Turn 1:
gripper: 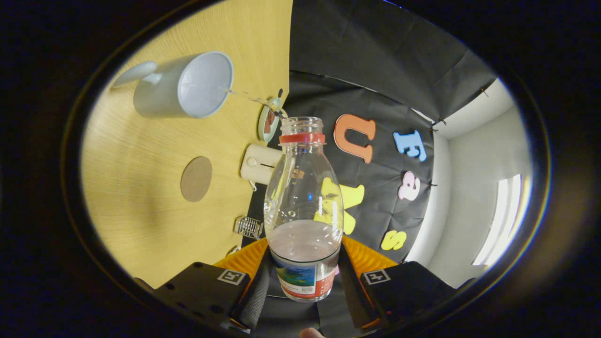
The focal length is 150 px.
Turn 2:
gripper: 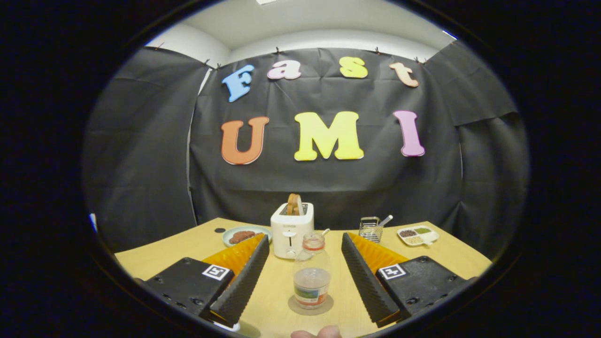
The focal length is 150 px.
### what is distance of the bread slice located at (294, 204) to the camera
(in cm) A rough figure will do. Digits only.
48

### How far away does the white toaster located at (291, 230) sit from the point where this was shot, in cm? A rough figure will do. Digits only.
40

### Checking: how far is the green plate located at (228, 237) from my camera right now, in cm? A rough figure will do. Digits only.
51

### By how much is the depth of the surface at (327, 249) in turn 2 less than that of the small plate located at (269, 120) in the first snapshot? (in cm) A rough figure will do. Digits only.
11

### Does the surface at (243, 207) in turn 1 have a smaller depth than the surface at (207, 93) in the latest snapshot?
Yes.

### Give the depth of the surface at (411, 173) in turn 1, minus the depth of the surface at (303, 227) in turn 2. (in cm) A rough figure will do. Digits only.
66

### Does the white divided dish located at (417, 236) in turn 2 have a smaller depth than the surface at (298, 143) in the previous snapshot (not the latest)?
No.

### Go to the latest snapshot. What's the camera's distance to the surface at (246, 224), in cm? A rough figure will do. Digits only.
68

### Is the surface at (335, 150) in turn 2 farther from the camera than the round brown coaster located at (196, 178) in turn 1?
Yes.

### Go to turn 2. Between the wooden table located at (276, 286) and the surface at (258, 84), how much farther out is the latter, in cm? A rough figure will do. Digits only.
58

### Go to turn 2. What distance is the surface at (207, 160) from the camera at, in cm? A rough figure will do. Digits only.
88

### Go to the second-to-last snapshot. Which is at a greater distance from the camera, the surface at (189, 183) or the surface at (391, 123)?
surface at (391, 123)

